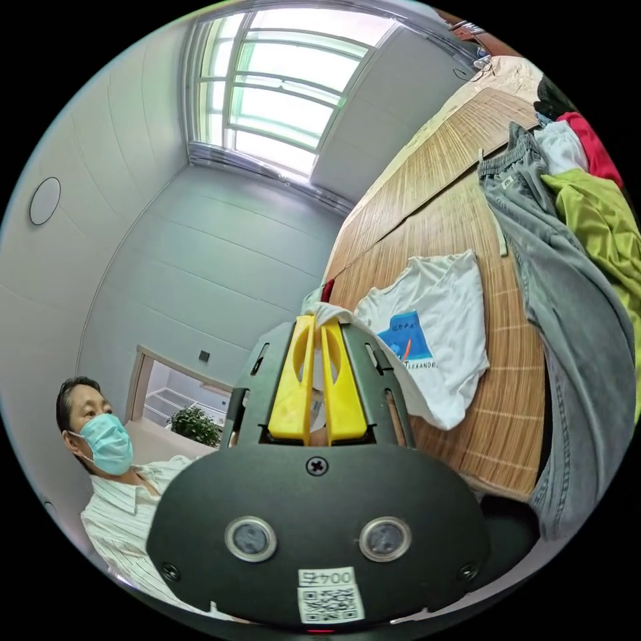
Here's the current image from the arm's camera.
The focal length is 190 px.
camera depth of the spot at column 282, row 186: 2.19m.
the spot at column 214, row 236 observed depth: 1.90m.
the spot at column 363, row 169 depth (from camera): 1.73m.
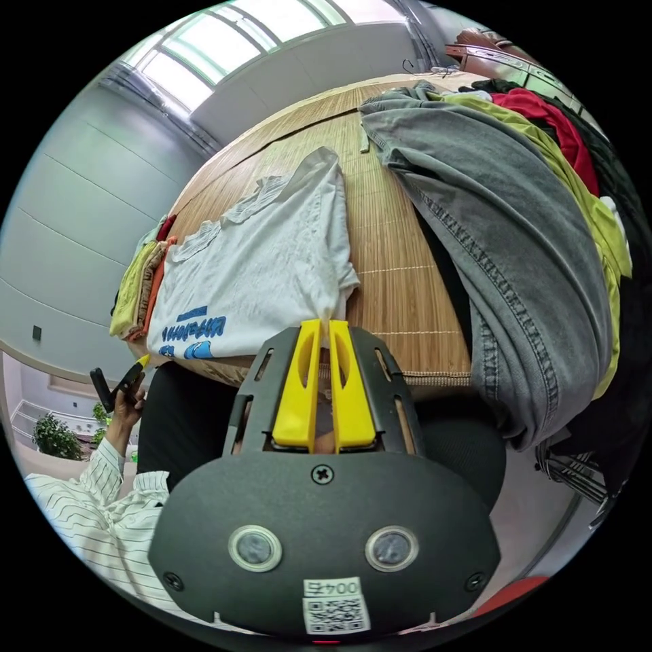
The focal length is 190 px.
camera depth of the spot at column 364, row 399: 0.07m.
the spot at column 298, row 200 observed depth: 0.26m.
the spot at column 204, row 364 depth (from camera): 0.31m.
